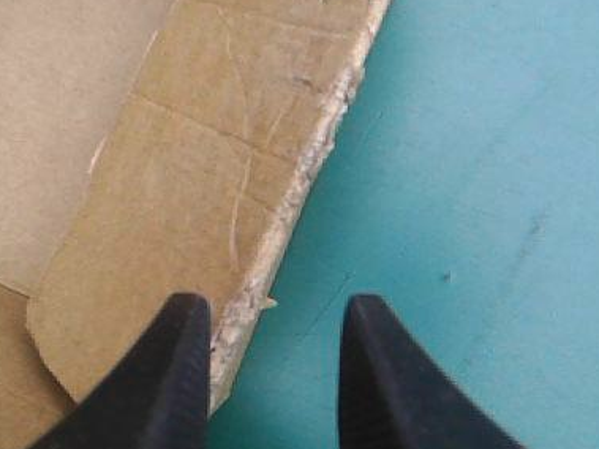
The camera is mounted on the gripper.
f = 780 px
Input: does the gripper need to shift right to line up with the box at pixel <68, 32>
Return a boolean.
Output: False
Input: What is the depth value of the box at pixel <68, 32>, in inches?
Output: 12.0 in
